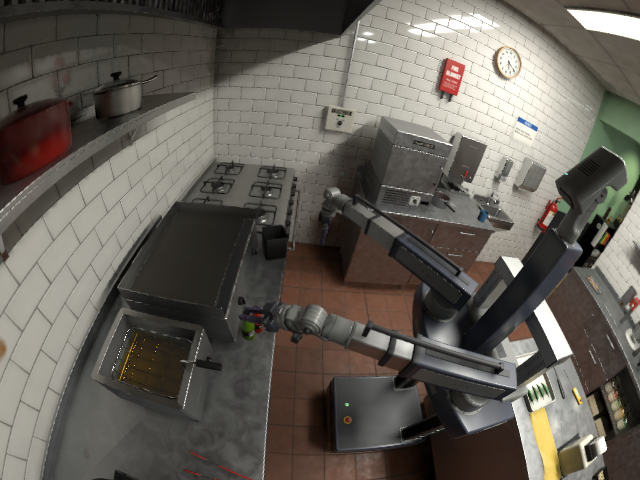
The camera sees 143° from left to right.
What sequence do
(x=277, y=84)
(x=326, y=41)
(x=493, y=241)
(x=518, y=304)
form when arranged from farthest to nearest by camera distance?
(x=493, y=241), (x=277, y=84), (x=326, y=41), (x=518, y=304)

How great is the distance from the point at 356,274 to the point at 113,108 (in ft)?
6.631

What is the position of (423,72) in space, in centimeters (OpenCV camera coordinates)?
(82.0, -132.7, 162.1)

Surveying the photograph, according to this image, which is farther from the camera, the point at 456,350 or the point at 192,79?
the point at 192,79

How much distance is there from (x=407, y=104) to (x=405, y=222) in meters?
0.976

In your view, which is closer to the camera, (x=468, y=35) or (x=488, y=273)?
(x=468, y=35)

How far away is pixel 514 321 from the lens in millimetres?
573

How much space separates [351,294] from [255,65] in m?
2.101

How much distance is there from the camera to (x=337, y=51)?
1552mm

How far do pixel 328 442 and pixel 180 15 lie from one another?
2534 millimetres

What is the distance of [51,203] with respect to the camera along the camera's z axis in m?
0.490

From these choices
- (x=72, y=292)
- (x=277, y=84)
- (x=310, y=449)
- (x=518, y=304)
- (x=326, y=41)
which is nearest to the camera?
(x=518, y=304)

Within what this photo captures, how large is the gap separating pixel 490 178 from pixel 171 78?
9.329 feet

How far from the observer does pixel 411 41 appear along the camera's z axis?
1.464 metres

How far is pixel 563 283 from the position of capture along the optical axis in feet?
5.813

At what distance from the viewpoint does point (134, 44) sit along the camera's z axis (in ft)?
2.177

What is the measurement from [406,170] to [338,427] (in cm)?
165.1

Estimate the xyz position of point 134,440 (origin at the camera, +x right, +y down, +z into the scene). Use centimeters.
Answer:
(-59.3, 64.1, 48.6)

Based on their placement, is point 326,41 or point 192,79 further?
point 326,41

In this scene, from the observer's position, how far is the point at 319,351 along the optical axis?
181.0 centimetres

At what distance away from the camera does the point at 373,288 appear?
2383mm

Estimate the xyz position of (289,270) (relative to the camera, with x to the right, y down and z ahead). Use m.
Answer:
(-0.289, 0.289, 2.408)

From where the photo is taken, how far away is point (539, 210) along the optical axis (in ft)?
7.967
